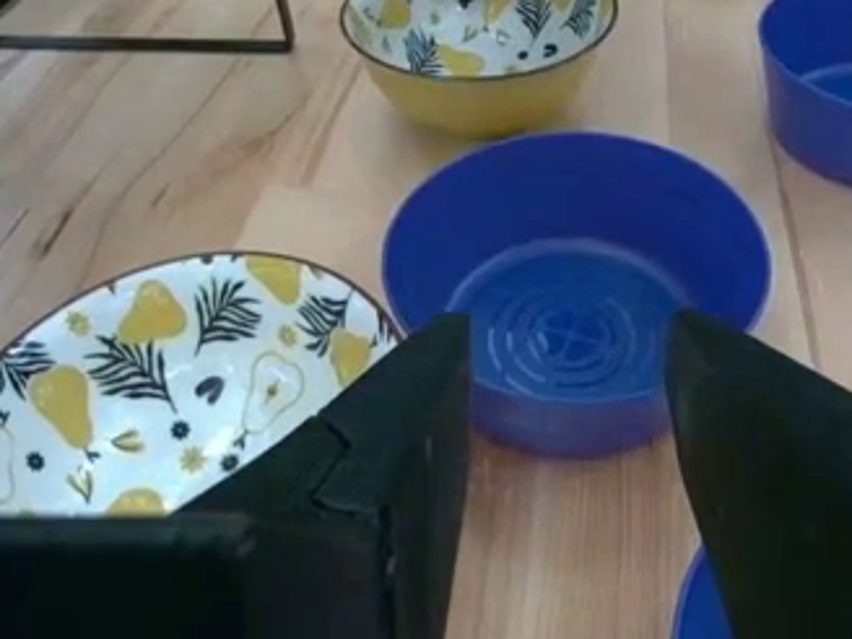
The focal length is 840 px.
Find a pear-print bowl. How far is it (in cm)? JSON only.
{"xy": [484, 94], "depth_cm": 34.8}
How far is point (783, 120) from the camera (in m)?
0.357
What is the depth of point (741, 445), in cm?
8.2
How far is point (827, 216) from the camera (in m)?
0.336
